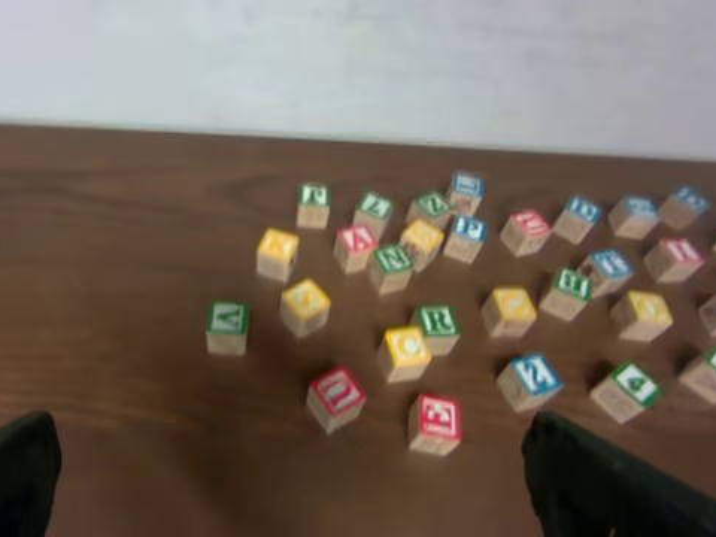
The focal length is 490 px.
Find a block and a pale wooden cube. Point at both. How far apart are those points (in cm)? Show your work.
Block: at (627, 394), depth: about 35.8 cm
Pale wooden cube: at (434, 427), depth: about 33.4 cm
Difference across the image: about 15.3 cm
Depth difference = 35.8 - 33.4 = 2.4 cm
Distance = sqrt(difference across the image^2 + depth difference^2) = sqrt(15.3^2 + 2.4^2) = 15.5 cm
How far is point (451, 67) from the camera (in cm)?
49.8
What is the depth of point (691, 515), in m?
0.058
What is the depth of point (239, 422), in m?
0.357
